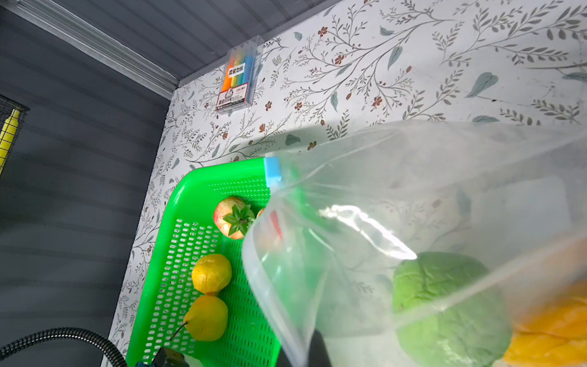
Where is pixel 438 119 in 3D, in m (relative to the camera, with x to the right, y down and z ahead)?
(0.159, -0.066, 0.316)

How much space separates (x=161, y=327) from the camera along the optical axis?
42.3 centimetres

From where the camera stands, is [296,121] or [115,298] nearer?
[296,121]

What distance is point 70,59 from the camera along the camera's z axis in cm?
68.6

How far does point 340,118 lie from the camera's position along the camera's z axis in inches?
16.06

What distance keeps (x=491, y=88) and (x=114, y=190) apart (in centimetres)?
77.8

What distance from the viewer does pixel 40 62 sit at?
0.648 metres

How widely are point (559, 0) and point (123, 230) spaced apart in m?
0.860

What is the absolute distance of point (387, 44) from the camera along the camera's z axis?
388 mm

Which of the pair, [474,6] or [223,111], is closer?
[474,6]

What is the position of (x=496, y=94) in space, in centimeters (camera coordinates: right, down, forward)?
(20.3, -8.3, 28.4)

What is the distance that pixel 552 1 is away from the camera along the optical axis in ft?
0.900

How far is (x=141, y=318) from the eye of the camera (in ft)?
1.342

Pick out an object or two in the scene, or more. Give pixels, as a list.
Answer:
- zip-top bag (491, 178)
- green fruit (450, 310)

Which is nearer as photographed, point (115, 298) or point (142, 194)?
point (115, 298)

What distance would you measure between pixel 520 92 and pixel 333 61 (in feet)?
0.830

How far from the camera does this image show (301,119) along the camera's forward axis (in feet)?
1.505

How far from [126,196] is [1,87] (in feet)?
0.989
